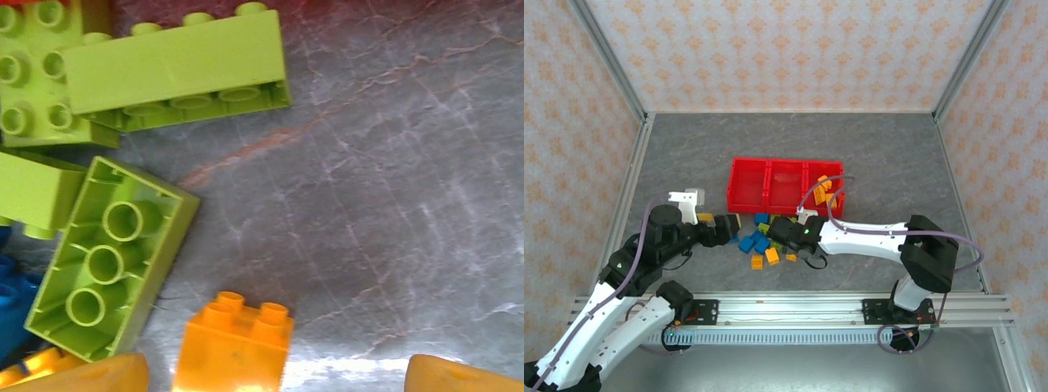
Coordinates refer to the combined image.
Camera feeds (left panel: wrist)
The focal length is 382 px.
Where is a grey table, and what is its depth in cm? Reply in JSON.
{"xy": [429, 195], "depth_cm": 13.3}
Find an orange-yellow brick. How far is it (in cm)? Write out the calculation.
Pixel: (226, 384)
Edge pixels: (178, 364), (279, 387)
Size in the image = √((279 − 178)² + (387 − 364)²) = 104 px
Physical size ≈ 3.1 cm
Distance = focal length × physical size / size in the image = 382 × 3.1 / 104 = 11.4 cm
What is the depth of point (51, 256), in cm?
14.9
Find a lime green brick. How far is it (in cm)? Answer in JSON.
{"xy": [108, 257], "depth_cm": 12.9}
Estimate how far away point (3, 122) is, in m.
0.124
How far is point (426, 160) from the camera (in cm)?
13.2
